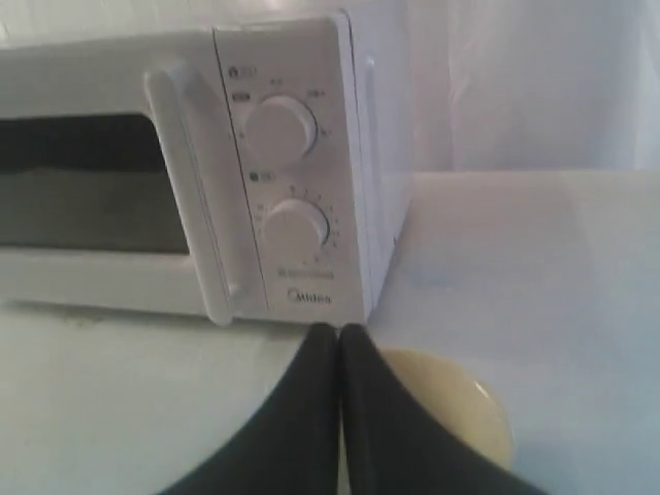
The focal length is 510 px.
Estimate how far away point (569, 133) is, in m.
0.757
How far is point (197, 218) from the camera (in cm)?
37.1
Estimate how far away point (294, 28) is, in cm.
30.6
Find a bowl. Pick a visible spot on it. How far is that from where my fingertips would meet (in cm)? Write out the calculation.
Where the fingertips would meet: pixel (335, 369), depth ≈ 12.0 cm
Bowl: pixel (454, 414), depth ≈ 31.3 cm
Forward = object depth − fingertip depth = 31.3 − 12.0 = 19.3 cm
Right of the fingertips ≈ 7.5 cm
Down from the fingertips ≈ 8.1 cm
Straight-line distance = √(forward² + right² + down²) = √(19.3² + 7.5² + 8.1²) = 22.2 cm
